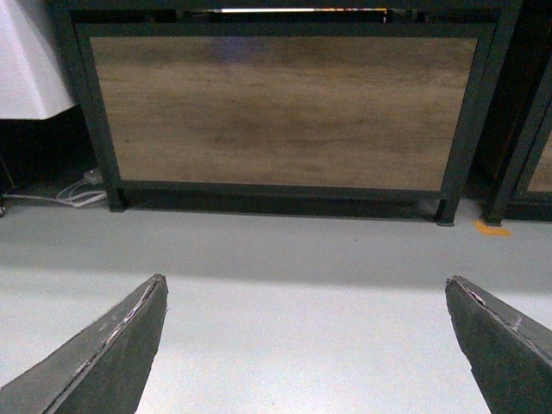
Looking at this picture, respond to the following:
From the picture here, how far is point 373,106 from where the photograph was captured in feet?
2.90

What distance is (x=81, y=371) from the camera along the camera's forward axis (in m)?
0.06

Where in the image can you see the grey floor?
(285,250)

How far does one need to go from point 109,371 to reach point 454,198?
1.11 metres

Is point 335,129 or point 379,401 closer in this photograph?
point 379,401

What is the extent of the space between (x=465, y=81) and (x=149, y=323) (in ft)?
3.18

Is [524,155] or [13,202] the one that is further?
[13,202]

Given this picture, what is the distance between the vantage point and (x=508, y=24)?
78.2cm

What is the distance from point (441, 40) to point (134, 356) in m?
0.93

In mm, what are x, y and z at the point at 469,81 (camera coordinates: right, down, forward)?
(478, -322, 842)

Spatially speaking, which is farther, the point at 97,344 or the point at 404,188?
the point at 404,188

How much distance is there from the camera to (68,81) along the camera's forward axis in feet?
3.09

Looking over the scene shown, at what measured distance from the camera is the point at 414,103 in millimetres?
872

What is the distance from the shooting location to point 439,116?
0.89 m

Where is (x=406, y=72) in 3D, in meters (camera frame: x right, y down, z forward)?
(0.319, -0.340, 0.837)

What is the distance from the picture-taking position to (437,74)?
2.731 feet

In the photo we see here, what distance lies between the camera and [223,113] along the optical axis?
92.3cm

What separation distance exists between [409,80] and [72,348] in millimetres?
929
